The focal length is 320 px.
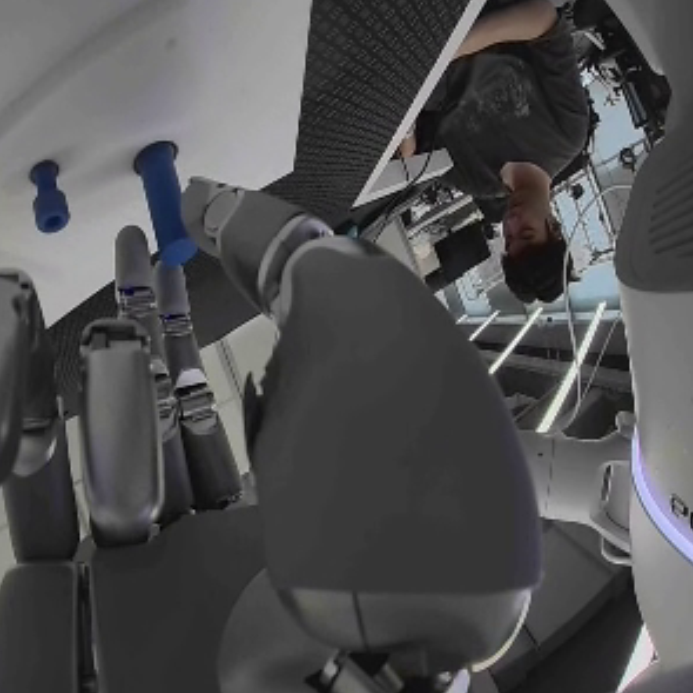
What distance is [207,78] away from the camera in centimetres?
10.3

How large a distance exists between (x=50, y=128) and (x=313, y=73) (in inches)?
5.33

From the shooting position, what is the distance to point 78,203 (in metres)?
0.103

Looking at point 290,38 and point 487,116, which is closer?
point 290,38

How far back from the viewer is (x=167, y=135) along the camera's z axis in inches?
4.44

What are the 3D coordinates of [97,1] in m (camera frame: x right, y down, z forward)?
(-0.061, -0.078, 0.046)

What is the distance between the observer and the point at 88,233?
0.417 ft

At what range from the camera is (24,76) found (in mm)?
44

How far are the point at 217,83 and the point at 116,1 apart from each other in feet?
0.195

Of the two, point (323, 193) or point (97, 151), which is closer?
point (97, 151)

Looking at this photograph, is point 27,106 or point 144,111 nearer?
point 27,106

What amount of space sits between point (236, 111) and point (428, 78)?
7.16 inches

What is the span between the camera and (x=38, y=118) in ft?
0.187

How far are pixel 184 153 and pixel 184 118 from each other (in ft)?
0.074

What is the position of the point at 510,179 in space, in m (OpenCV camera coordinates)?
(0.555, -0.410, 0.935)

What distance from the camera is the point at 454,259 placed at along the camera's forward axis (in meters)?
2.615

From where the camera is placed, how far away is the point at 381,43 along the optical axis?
160mm

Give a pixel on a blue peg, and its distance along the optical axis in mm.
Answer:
(165,196), 108 mm
